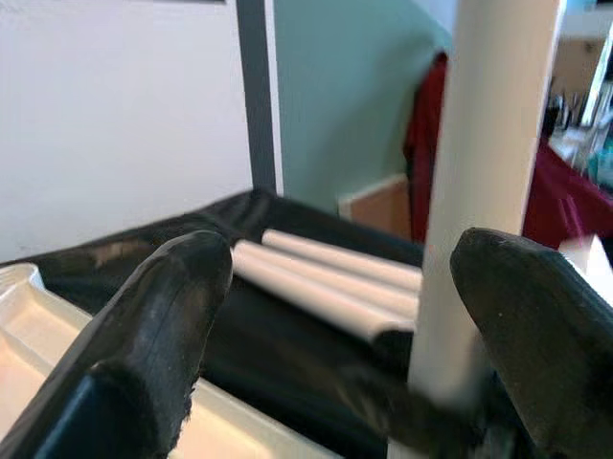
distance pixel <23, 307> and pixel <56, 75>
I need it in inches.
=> Approximately 12.2 inches
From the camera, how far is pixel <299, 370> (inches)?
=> Approximately 13.6 inches
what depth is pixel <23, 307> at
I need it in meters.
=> Approximately 0.388 meters
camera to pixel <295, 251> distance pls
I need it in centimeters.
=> Approximately 51.6 centimeters
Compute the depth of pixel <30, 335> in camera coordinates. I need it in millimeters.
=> Approximately 362 millimeters
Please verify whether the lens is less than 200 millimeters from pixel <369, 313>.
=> No
